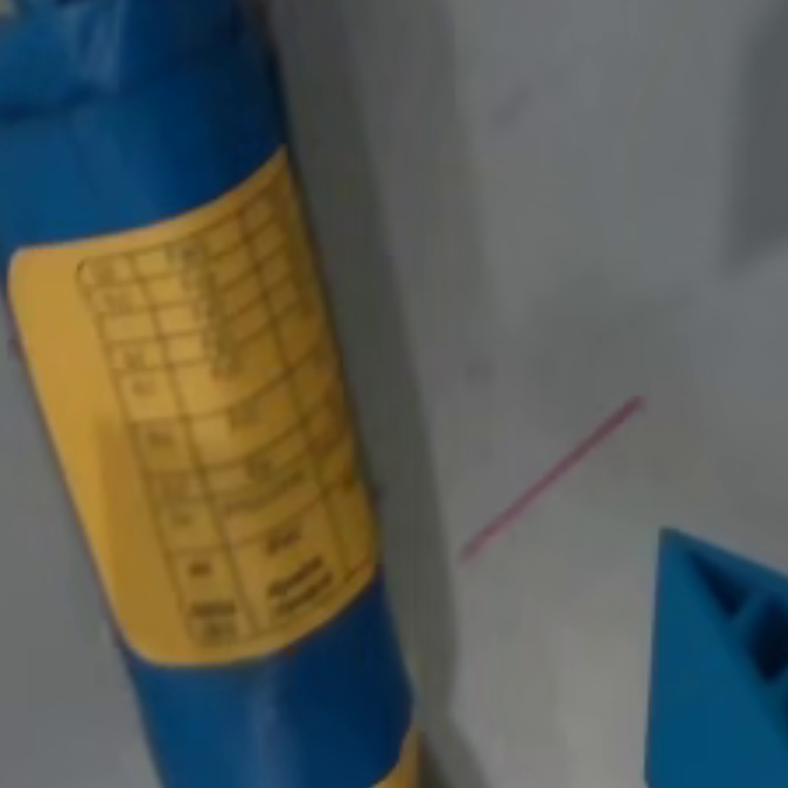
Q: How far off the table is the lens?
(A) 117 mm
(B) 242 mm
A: B
